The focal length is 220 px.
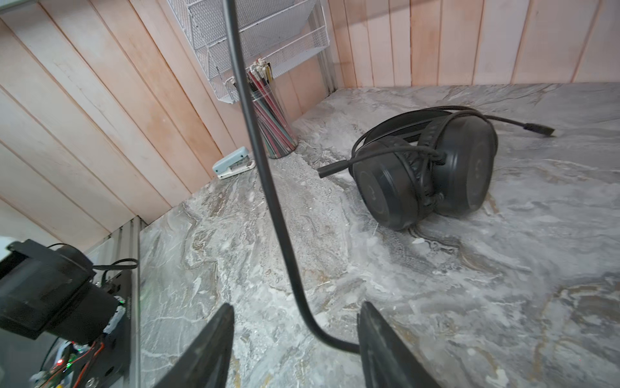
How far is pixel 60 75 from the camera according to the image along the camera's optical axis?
17.54 inches

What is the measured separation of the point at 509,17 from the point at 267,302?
59.6 centimetres

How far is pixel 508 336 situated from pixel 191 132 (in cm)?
68.3

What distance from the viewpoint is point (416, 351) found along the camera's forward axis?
18.0 centimetres

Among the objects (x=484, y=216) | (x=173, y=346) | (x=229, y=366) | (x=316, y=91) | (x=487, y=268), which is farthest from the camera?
(x=316, y=91)

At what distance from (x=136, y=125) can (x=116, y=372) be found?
48.5cm

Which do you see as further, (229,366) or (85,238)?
(85,238)

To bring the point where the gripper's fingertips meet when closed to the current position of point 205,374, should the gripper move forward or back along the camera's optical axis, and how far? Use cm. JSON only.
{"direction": "back", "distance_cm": 3.5}

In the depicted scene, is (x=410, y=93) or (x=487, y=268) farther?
(x=410, y=93)

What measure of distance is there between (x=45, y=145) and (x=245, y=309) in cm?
56.0

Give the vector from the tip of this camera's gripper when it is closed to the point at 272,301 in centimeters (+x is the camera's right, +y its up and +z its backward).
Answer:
(-2.6, -7.6, -16.7)

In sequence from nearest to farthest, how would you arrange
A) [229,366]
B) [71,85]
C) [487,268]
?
[229,366] < [487,268] < [71,85]

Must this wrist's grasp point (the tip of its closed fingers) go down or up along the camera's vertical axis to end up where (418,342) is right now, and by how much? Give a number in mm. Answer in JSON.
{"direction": "down", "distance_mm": 71}

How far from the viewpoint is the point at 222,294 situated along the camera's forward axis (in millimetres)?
297

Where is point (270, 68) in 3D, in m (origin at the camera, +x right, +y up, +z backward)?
(-0.049, 0.232, -0.444)

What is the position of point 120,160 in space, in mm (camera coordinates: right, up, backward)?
(-433, 68, -541)

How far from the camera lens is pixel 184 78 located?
0.563 m

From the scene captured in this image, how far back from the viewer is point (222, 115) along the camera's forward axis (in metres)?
0.640

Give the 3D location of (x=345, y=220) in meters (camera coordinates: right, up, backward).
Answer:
(0.073, -0.041, -0.310)

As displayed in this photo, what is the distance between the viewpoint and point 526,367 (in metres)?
0.153

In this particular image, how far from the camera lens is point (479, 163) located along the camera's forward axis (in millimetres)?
213

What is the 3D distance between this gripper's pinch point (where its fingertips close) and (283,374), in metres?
0.156

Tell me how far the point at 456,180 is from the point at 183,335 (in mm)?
350

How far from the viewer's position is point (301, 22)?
59.4 cm

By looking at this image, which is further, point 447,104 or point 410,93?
point 410,93

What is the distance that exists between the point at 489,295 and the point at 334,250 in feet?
0.494

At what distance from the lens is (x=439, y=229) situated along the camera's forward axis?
0.248 metres
